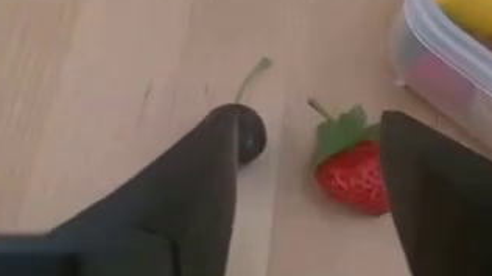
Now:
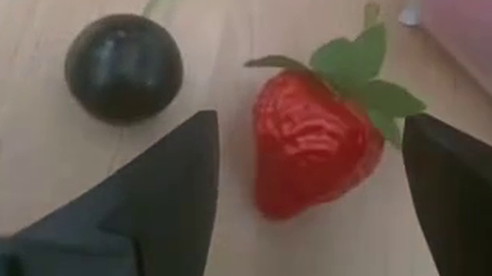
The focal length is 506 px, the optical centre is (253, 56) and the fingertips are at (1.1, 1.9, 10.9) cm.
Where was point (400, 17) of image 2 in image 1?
[394, 82]
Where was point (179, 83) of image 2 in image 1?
[265, 140]
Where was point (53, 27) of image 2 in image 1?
[186, 114]
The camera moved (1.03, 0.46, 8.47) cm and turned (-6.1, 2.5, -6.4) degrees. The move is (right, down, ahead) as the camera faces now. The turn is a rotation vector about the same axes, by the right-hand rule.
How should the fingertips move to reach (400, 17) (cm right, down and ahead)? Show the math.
Match in image 1: (394, 82)
Lens distortion: small
Without the rotation = (394, 82) rotated by (6.1, -2.5, 6.4) degrees = (370, 42)
Disparity in x = 370 - 400 = -30 px
Pixels from centre = 370 - 253 = 117 px
Depth = (focal length * move right - pixels from centre * move ahead) / disparity = (506 * 1.03 - 117 * 8.47) / (-30) = (521.18 - 990.99) / (-30) = -469.81 / (-30) = 15.7 cm
Right of the camera = (x - centre x) * depth / focal length = (400 - 253) * 15.7 / 506 = 4.6 cm
Down from the camera = (y - centre y) * depth / focal length = (17 - 56) * 15.7 / 506 = -1.2 cm
From the fingertips = (right, down, depth) - fingertips = (4.6, -1.2, 15.7) - (1.1, 1.9, 10.9) = (3.5, -3.1, 4.8) cm
Would closing now pinch that exact spot? no
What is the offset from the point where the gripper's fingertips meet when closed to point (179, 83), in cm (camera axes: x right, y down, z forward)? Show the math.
Match in image 1: (265, 140)
Lens distortion: small
Without the rotation = (265, 140) rotated by (6.1, -2.5, 6.4) degrees = (237, 85)
Disparity in x = 237 - 179 = 58 px
Pixels from centre = 237 - 253 = -16 px
Depth = (focal length * move right - pixels from centre * move ahead) / disparity = (506 * 1.03 - (-16) * 8.47) / 58 = (521.18 - (-135.52)) / 58 = 656.7 / 58 = 11.3 cm
Right of the camera = (x - centre x) * depth / focal length = (179 - 253) * 11.3 / 506 = -1.7 cm
Down from the camera = (y - centre y) * depth / focal length = (83 - 56) * 11.3 / 506 = 0.6 cm
From the fingertips = (right, down, depth) - fingertips = (-1.7, 0.6, 11.3) - (1.1, 1.9, 10.9) = (-2.8, -1.3, 0.4) cm
Would closing now pinch that exact spot? maybe
